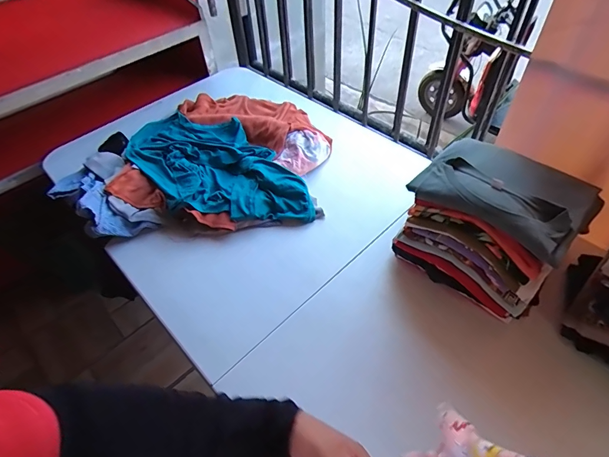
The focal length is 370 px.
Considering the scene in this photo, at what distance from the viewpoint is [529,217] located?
53.4cm

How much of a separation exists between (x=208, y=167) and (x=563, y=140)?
30.08 inches

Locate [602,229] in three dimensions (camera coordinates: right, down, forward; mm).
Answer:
(578, 3, 709)

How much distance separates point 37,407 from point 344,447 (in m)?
0.273

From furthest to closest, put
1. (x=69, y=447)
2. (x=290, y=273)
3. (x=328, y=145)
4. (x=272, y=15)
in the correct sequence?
(x=272, y=15) > (x=328, y=145) > (x=290, y=273) > (x=69, y=447)

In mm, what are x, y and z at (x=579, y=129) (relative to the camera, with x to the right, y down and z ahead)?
(506, -181, 671)

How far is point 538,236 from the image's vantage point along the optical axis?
1.713ft

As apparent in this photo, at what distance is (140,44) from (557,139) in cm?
109.6

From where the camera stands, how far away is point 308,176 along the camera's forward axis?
0.954 m

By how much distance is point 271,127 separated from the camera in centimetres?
100.4

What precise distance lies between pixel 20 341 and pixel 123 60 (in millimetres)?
1310

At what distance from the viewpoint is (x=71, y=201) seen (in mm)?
871

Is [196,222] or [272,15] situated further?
[272,15]

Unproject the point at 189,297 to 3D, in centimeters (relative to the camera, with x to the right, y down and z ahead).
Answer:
(-24.7, 14.8, 78.2)

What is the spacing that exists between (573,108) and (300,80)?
2.955ft

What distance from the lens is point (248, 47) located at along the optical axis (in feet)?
4.432

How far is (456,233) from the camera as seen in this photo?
2.018 ft

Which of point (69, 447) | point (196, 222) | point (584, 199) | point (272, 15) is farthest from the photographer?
point (272, 15)

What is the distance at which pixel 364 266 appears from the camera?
77.5 centimetres

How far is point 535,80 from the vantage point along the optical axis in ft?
2.204

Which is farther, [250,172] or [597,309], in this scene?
[250,172]

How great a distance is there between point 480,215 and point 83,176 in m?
0.898

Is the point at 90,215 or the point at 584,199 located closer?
the point at 584,199
